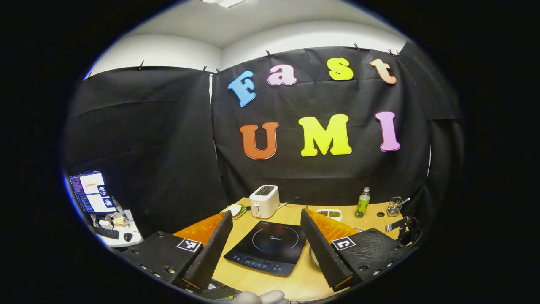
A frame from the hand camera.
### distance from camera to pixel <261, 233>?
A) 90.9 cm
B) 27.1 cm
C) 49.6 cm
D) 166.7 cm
C) 49.6 cm

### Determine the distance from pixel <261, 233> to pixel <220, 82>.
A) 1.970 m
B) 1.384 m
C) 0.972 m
B) 1.384 m

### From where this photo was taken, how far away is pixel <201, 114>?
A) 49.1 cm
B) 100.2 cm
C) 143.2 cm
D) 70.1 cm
B) 100.2 cm

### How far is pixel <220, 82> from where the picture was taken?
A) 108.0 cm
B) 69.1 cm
A) 108.0 cm

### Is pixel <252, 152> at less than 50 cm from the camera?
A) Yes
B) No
B) No

